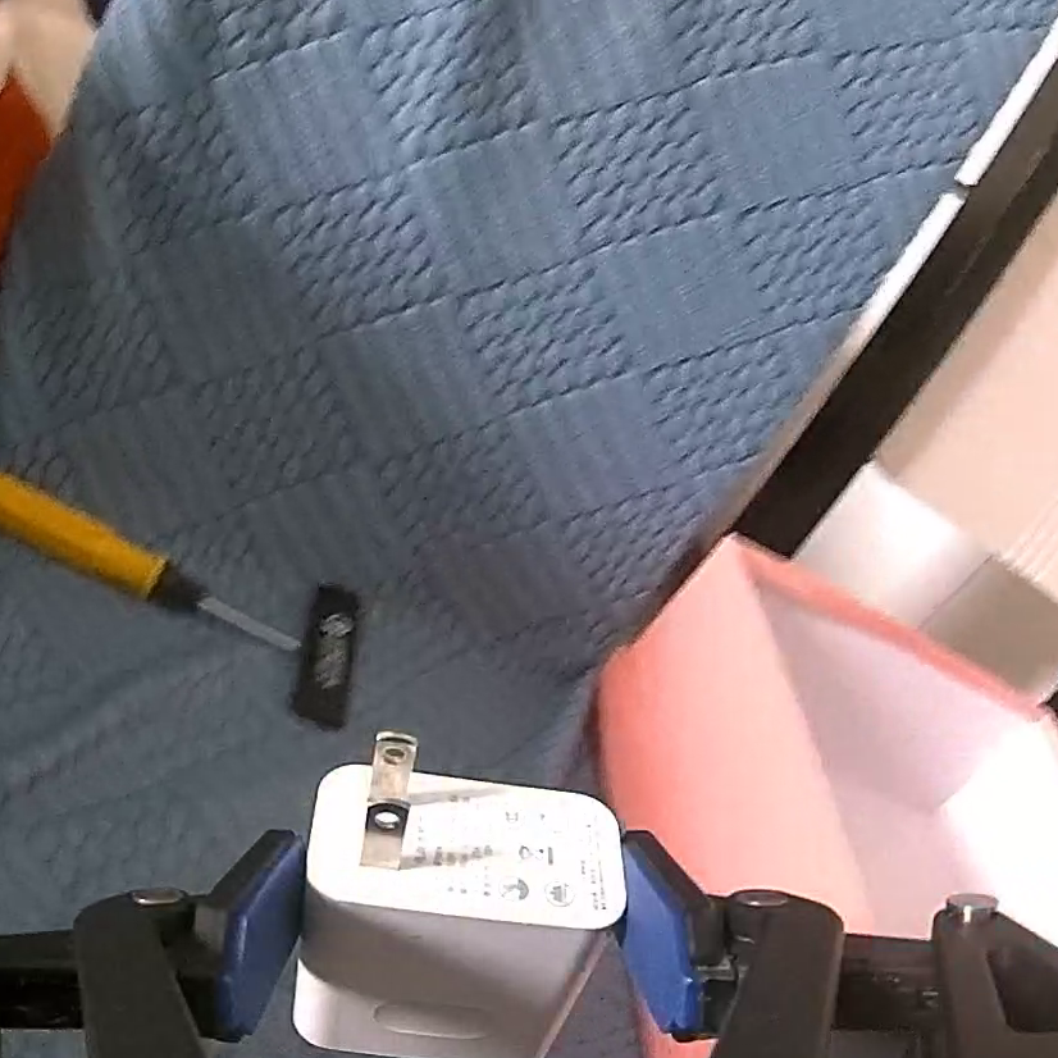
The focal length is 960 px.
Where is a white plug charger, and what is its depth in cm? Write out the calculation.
Position in the image: (457, 915)
Edges: (305, 882), (611, 929)
Size in the image = √((611 - 305)² + (929 - 882)²) = 310 px
Physical size ≈ 4.3 cm
Depth = focal length × physical size / size in the image = 960 × 4.3 / 310 = 13.3 cm
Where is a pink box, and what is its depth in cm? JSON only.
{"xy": [720, 748], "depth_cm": 40.8}
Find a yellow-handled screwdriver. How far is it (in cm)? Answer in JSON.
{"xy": [80, 537], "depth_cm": 39.6}
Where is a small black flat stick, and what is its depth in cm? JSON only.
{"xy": [329, 652], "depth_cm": 43.7}
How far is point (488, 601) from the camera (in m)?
0.491
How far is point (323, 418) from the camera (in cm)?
42.6
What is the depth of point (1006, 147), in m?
0.374
